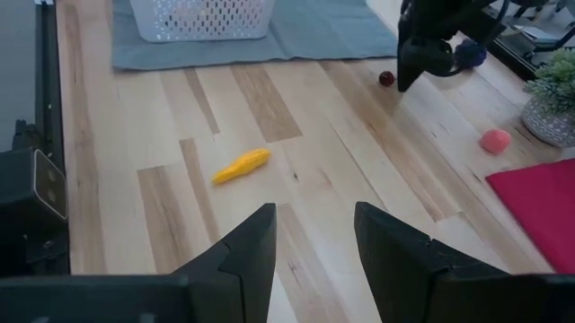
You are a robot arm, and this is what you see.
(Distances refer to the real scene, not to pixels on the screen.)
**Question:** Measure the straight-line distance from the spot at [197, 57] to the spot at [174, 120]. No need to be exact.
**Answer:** 4 inches.

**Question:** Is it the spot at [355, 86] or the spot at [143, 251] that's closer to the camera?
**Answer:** The spot at [143, 251].

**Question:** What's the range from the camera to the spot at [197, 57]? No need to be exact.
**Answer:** 15 inches.

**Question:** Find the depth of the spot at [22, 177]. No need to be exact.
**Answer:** 7 inches.

